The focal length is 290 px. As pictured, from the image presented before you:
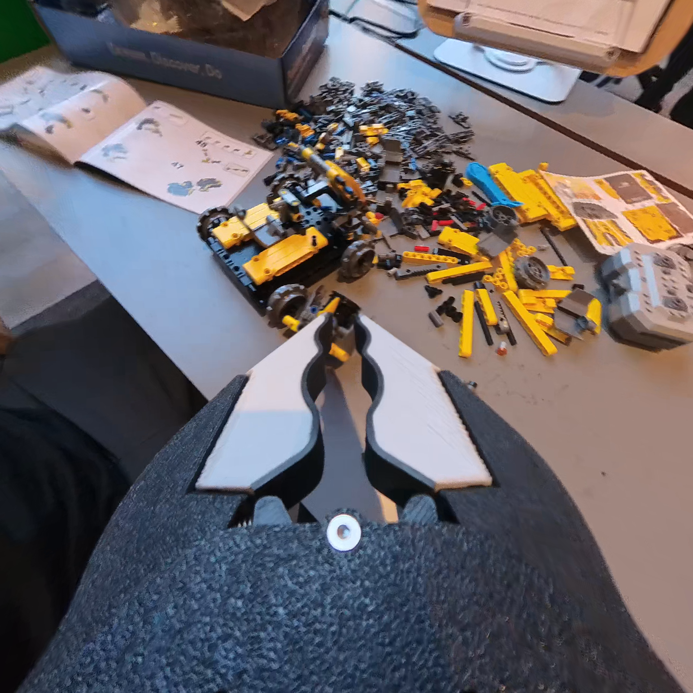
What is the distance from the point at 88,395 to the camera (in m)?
0.315

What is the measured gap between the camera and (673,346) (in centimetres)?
25.9

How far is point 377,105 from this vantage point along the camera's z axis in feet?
1.292

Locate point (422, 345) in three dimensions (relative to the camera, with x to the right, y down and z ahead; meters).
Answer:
(0.068, 0.000, 0.262)

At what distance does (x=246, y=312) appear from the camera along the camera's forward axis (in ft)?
0.867

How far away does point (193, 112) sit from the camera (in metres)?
0.384

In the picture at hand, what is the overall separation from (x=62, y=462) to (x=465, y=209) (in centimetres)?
45.5

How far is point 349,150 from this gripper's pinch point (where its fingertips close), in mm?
312

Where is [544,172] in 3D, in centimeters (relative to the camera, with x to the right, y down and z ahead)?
(23.5, -20.7, 34.6)

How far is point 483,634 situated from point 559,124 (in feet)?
2.019

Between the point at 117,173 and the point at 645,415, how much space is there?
1.836 feet

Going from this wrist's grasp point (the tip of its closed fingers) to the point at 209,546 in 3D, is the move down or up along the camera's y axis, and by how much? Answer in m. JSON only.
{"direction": "down", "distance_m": 0.048}

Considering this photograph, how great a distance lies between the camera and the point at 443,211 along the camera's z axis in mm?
328

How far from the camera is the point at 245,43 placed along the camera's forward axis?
35.8 centimetres

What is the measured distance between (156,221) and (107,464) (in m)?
0.242

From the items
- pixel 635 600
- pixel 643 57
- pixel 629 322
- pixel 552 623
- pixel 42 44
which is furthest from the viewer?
pixel 42 44

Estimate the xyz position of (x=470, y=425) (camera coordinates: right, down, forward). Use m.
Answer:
(0.033, 0.021, 0.078)

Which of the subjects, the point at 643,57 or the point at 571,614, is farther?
the point at 643,57

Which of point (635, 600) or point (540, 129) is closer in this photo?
point (635, 600)

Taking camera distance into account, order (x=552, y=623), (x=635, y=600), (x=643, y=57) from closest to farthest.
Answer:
(x=552, y=623)
(x=635, y=600)
(x=643, y=57)

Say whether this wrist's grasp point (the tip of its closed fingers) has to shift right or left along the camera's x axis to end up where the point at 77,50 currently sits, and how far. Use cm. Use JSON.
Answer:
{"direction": "left", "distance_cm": 35.7}

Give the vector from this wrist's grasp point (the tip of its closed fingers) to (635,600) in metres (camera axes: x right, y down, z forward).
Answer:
(0.190, 0.180, 0.038)

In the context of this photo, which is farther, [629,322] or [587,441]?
[629,322]

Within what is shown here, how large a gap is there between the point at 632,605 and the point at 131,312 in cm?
43.0

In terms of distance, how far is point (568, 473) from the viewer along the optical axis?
22.2cm

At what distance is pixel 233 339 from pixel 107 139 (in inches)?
11.74

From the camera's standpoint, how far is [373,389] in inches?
4.20
